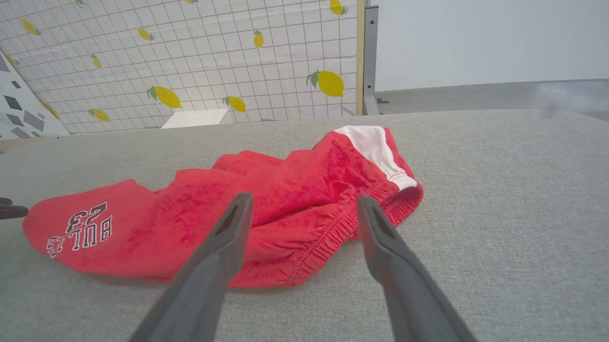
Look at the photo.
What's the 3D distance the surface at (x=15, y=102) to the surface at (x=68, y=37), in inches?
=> Around 20.0 inches
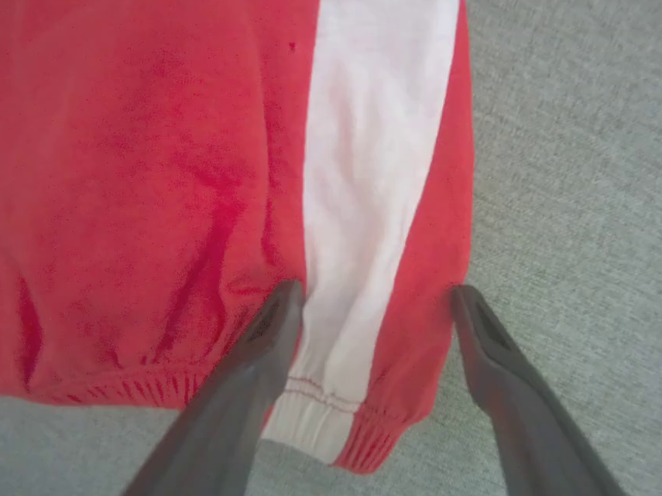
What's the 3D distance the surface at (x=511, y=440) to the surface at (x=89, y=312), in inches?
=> Around 4.4 inches
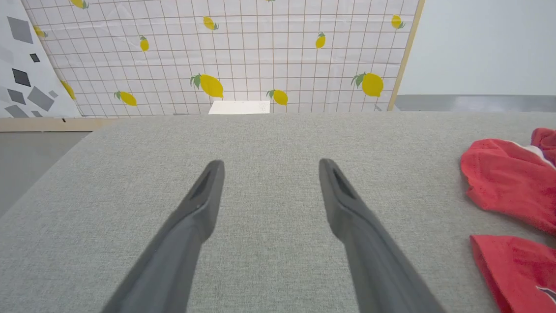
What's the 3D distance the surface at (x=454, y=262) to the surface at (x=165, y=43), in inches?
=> Around 35.2 inches
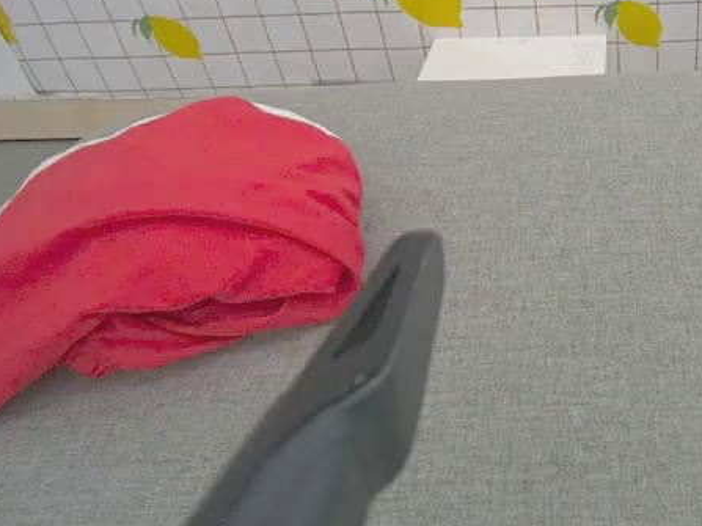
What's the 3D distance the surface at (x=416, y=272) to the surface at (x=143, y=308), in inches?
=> Around 7.9 inches
